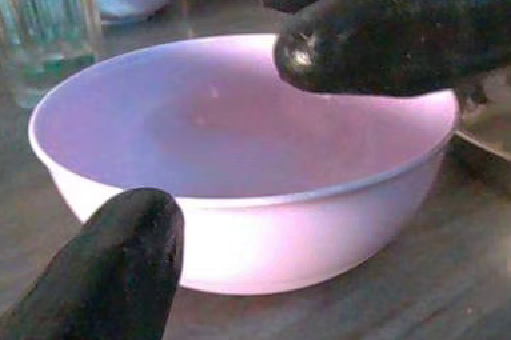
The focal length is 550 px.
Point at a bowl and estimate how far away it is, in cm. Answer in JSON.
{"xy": [280, 200], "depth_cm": 13.5}
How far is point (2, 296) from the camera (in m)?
0.188
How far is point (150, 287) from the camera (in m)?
0.081
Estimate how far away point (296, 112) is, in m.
0.254
